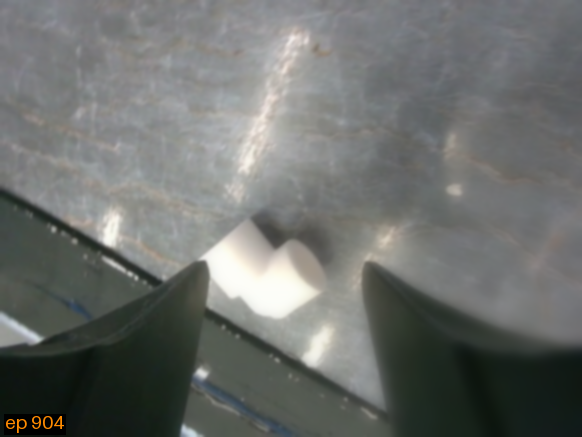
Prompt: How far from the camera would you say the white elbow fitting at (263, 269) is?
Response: about 0.189 meters

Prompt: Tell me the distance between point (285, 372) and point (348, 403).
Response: about 0.047 meters

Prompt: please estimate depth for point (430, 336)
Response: about 0.079 meters

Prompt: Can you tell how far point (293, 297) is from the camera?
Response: about 0.188 meters

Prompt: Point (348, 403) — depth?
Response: about 0.242 meters

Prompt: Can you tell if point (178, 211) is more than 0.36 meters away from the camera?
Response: no

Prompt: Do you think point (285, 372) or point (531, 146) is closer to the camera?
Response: point (531, 146)

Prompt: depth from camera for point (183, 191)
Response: about 0.221 meters

